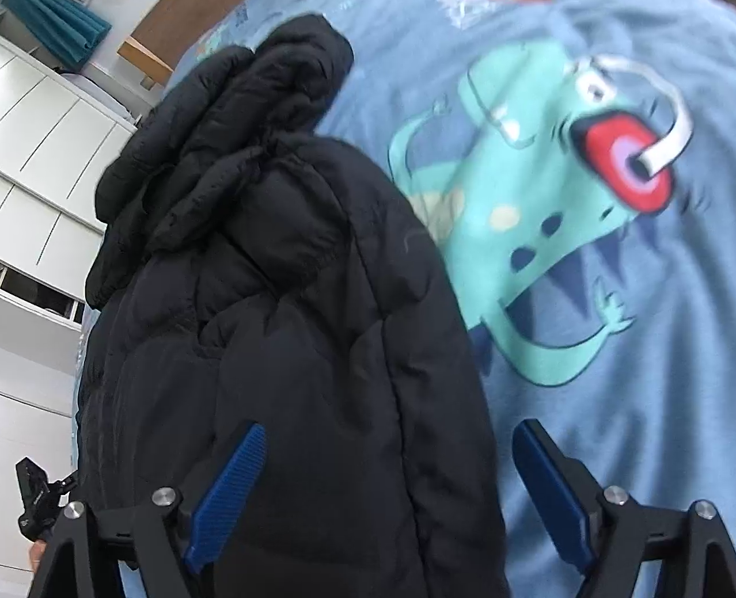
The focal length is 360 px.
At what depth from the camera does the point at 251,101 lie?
0.26m

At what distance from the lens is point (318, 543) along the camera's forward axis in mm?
96

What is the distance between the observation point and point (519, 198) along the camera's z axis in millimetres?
154

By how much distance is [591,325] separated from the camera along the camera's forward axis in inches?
4.81

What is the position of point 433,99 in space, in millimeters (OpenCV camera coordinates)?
(42, -137, 211)

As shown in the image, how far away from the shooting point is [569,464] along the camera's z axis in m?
0.07

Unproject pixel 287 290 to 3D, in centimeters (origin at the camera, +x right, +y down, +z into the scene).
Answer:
(-4.2, -0.5, 18.1)

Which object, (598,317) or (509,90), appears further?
(509,90)

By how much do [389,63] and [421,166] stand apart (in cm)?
15.6

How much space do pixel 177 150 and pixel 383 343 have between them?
1.035 ft

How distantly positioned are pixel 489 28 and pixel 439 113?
119mm

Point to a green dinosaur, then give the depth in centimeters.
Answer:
(538, 197), 14.8 centimeters

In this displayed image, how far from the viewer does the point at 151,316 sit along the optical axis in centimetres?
21.4

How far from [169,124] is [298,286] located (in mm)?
275

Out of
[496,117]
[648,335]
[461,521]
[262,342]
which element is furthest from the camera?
[496,117]

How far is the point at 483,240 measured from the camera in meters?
0.16

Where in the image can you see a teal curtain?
(57, 13)

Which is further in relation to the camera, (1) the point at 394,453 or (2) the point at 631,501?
(1) the point at 394,453

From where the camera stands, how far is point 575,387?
0.12m
